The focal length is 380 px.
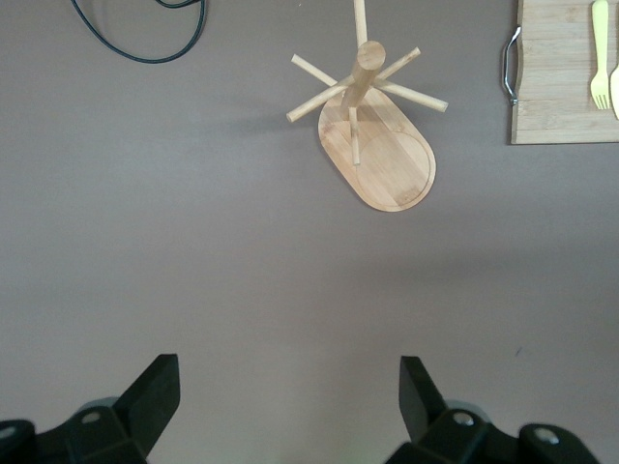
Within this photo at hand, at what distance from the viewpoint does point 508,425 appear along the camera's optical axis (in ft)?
2.230

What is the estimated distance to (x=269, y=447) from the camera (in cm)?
69.4

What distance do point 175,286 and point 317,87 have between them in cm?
41.3

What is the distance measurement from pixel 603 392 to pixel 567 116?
1.616 ft

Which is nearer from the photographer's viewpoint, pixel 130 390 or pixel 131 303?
pixel 130 390

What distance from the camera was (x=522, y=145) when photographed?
609mm

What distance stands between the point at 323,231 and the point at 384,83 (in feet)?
1.012

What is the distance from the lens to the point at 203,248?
2.107 ft

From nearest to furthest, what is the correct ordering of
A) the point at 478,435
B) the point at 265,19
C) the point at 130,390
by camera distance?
the point at 478,435
the point at 130,390
the point at 265,19

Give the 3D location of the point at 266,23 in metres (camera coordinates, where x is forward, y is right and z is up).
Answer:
(0.589, -0.073, 0.337)

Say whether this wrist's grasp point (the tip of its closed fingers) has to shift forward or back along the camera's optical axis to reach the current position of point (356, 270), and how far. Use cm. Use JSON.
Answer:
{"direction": "forward", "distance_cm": 47.9}

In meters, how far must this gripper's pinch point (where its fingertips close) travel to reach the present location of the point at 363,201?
0.487

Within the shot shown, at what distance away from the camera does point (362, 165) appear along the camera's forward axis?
23.99 inches

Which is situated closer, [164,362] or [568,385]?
[164,362]

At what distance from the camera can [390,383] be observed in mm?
672

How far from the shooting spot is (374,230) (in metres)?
0.633

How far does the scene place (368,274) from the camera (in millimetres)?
644

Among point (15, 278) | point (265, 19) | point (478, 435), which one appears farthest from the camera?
point (15, 278)

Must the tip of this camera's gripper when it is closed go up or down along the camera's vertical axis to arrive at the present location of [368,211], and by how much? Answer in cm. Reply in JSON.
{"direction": "up", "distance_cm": 10.4}

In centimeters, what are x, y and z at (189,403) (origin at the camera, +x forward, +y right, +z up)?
(68.3, -22.6, -30.7)

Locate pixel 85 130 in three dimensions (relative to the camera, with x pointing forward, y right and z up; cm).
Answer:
(61.6, -37.6, 17.6)

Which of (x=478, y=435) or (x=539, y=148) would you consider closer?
(x=478, y=435)

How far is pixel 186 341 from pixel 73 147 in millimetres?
381

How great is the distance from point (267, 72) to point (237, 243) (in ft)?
0.932

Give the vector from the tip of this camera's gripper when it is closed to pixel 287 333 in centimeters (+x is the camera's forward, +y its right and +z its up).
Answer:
(49.7, -3.3, -10.9)

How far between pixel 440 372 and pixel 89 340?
2.076 feet

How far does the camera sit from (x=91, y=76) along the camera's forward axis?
0.604 m
